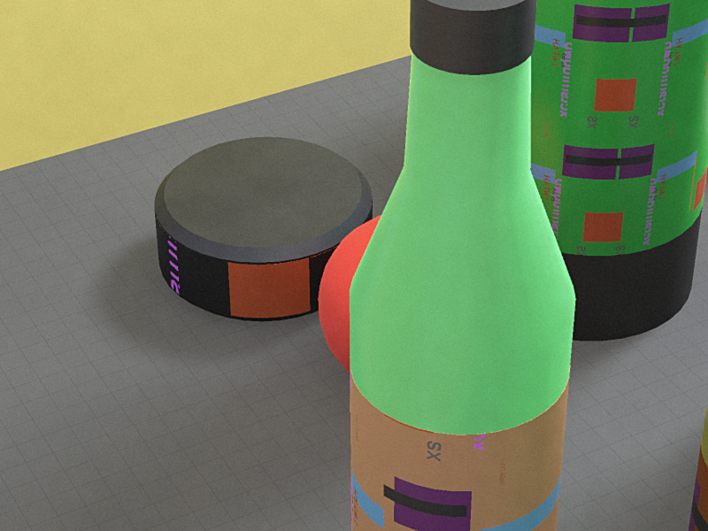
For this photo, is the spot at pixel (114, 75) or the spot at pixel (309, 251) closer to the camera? The spot at pixel (309, 251), by the look of it.
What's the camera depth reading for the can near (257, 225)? 69.0 cm or so.
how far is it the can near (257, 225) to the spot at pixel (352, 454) 19.6 cm
